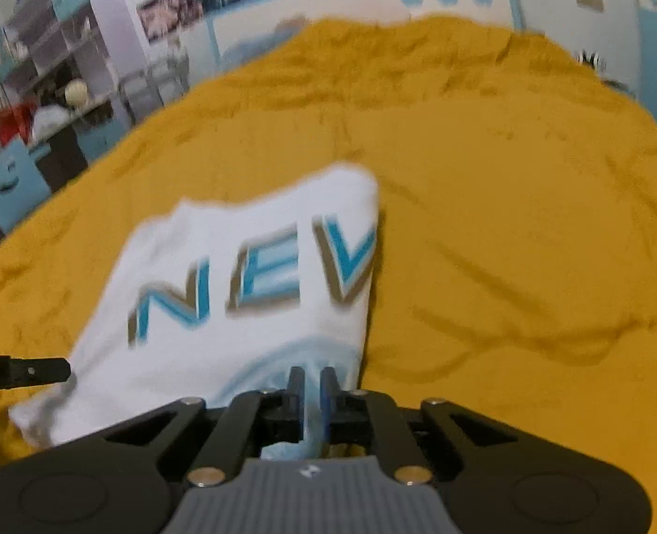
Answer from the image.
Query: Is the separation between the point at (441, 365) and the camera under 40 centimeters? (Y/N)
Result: Y
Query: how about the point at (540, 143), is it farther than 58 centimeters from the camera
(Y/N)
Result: N
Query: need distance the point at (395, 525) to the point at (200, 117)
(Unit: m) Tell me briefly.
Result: The real-world distance between the point at (395, 525) and the point at (200, 117) is approximately 1.041 meters.
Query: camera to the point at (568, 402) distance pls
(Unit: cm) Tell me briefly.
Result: Seen from the camera, the point at (568, 402) lies at a depth of 14.2 centimeters.
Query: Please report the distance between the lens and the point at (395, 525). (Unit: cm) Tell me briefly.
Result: Along the camera's viewing axis, the point at (395, 525) is 4.2 centimeters out.
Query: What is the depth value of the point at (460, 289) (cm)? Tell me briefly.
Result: Measured from the camera, the point at (460, 289) is 22.0 centimeters away.
